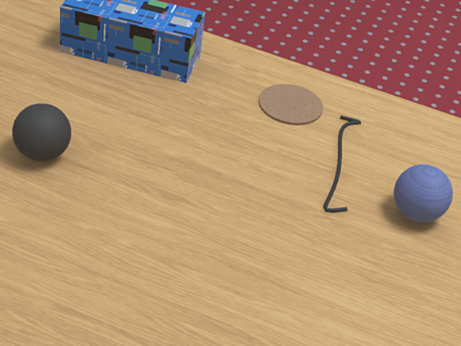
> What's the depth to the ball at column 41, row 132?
98.9 centimeters.
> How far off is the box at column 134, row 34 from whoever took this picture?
116.0 centimeters.
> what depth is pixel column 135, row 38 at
116.3 centimeters.
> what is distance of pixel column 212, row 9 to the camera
269.5 centimeters.
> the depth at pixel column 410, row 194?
99.8 centimeters.
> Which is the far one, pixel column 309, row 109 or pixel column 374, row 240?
Pixel column 309, row 109.
